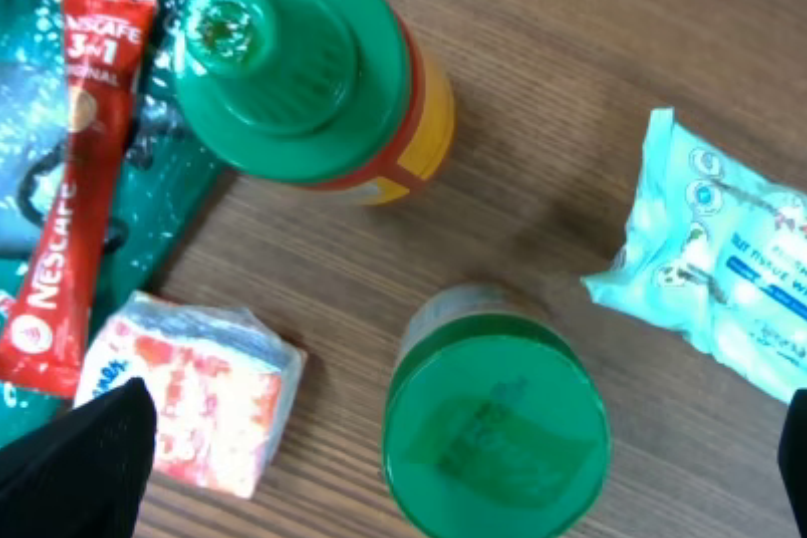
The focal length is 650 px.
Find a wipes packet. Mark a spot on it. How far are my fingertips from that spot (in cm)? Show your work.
Where the fingertips would meet: pixel (466, 419), depth ~ 9.5 cm
Wipes packet: pixel (747, 272), depth ~ 24.1 cm
Ahead = object depth - fingertip depth = 24.1 - 9.5 = 14.6 cm
Right of the fingertips ~ 10.4 cm
Down from the fingertips ~ -0.1 cm
Total distance = sqrt(ahead**2 + right**2 + down**2) = sqrt(14.6**2 + 10.4**2 + (-0.1)**2) = 17.9 cm
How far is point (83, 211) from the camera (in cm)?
23.4
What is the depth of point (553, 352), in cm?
18.1
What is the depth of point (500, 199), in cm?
26.4
